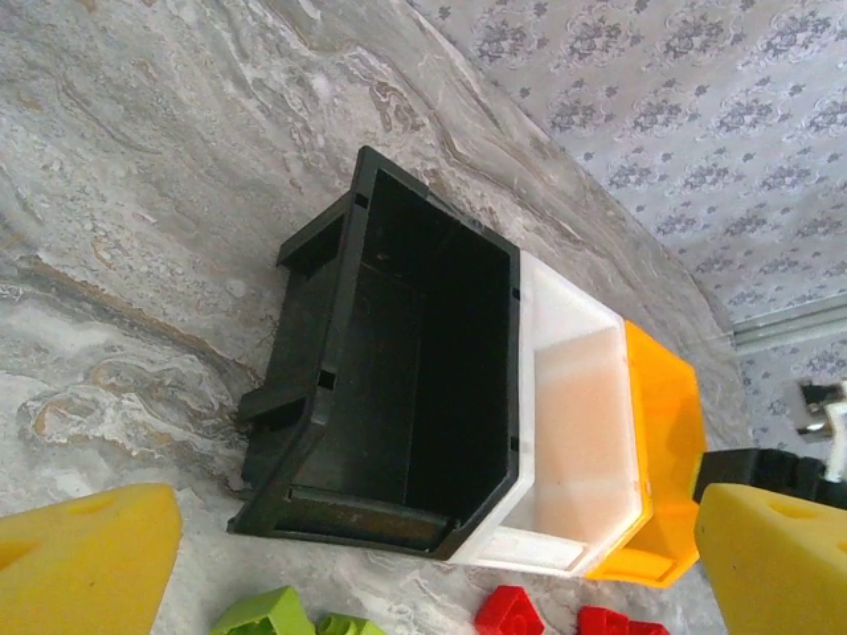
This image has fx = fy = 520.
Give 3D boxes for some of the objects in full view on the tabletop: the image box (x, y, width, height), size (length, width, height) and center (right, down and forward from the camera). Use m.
black plastic bin: [230, 147, 290, 413]; [0.172, 0.119, 0.079]; [-0.021, 0.027, 0.273] m

